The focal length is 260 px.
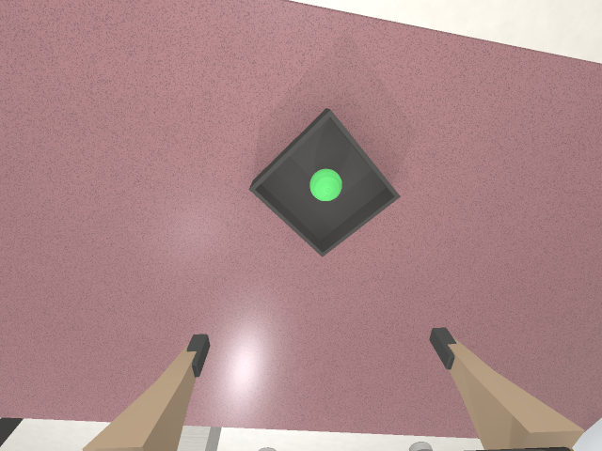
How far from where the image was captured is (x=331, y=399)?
567 mm

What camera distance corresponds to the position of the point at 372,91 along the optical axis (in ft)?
0.981

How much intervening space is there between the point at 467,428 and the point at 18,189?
0.995 metres

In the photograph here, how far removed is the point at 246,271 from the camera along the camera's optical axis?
406mm

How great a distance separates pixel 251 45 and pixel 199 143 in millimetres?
122

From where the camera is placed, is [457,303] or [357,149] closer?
[357,149]

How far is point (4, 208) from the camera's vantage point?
1.141 ft

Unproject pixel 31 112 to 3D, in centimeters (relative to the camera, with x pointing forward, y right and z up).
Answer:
(29.7, -30.7, 12.9)

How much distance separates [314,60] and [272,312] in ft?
1.222

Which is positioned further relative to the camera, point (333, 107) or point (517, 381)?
point (517, 381)

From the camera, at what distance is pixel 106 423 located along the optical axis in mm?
1778

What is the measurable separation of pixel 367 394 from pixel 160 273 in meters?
0.488

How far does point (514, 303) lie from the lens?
45.5 cm

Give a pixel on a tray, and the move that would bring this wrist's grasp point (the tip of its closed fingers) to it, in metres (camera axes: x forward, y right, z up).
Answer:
(298,172), offset (0.227, -0.011, 0.115)

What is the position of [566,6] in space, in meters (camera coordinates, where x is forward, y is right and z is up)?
(0.825, 0.841, 0.695)

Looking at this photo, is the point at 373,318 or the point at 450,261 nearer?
the point at 450,261

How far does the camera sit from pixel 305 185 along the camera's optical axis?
0.344 metres

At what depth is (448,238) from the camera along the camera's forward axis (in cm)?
39.1

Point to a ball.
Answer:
[325, 184]
